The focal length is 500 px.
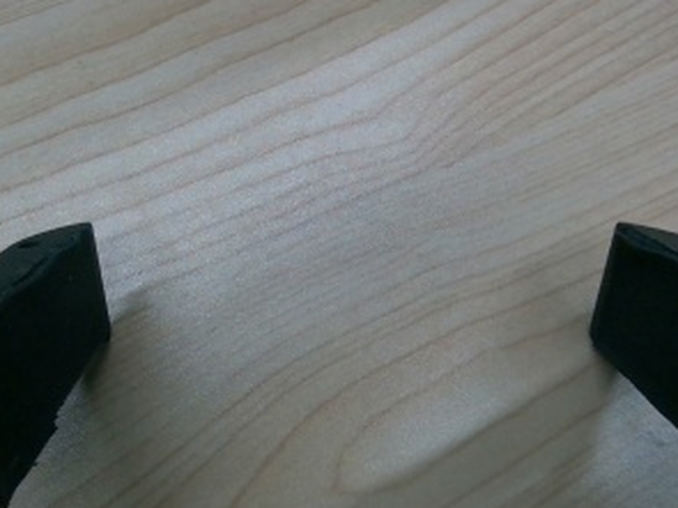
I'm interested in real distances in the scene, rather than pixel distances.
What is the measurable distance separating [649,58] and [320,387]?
11.4 centimetres

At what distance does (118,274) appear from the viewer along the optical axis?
9.9 centimetres

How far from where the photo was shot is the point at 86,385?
9.1 cm

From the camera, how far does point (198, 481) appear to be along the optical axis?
86 mm

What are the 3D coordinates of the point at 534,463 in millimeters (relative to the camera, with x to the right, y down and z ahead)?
(35, 37, 90)

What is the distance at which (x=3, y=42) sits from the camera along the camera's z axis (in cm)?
11.8

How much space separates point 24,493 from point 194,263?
0.164 feet

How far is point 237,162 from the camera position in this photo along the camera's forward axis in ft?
0.359

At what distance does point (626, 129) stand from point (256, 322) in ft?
0.312

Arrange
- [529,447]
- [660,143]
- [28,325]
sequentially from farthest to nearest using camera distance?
1. [660,143]
2. [529,447]
3. [28,325]

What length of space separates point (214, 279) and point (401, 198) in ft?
0.140

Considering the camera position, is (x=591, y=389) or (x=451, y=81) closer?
(x=591, y=389)

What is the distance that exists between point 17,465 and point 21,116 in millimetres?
84

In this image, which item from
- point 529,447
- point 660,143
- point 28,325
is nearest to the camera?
point 28,325

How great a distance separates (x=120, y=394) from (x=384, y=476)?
50 millimetres

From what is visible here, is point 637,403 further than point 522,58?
No

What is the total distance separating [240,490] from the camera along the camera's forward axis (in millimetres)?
86

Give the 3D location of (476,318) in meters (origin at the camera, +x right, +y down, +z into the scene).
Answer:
(0.027, 0.013, 0.099)

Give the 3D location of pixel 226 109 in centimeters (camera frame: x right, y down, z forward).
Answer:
(-2.6, -3.4, 11.4)

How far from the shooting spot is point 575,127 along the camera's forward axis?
11.8 centimetres

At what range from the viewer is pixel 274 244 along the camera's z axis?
0.338ft

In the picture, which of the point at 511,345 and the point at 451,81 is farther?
the point at 451,81

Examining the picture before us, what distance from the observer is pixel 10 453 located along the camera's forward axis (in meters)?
0.059
